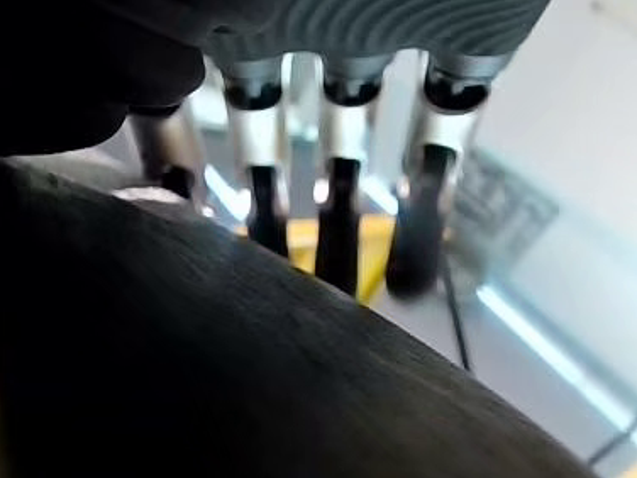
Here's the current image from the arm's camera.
<question>Where along the depth axis is the surface at 431,399, counting from the camera? Round it.</question>
<answer>Approximately 6 cm.</answer>
<question>How far does the surface at 312,338 sit from the surface at 66,211? Round it.</question>
<answer>About 4 cm.</answer>
<question>Where along the depth axis is the surface at 317,316, counting from the camera? Round it.</question>
<answer>Its depth is about 6 cm.</answer>
<question>depth of the surface at 66,211
Round it.</question>
<answer>The surface at 66,211 sits about 6 cm away.</answer>
<question>What distance is the surface at 429,163 from the camera at? Round it.</question>
<answer>About 13 cm from the camera.</answer>
<question>Compute the depth of the surface at 448,7 in camera coordinates. Round it.</question>
<answer>Maybe 7 cm.</answer>
<question>does the surface at 312,338 sit further than 15 cm away from the lens</question>
<answer>no</answer>
<question>What is the distance between the camera and the surface at 175,338? Round it.</question>
<answer>6 cm from the camera.</answer>
